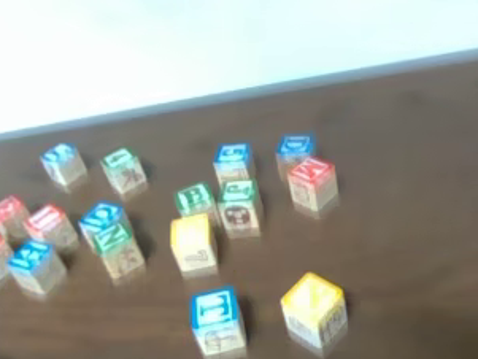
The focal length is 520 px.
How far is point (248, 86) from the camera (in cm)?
61.7
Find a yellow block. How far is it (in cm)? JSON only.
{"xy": [313, 297], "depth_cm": 32.7}
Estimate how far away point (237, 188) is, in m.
0.427
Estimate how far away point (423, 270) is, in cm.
36.5
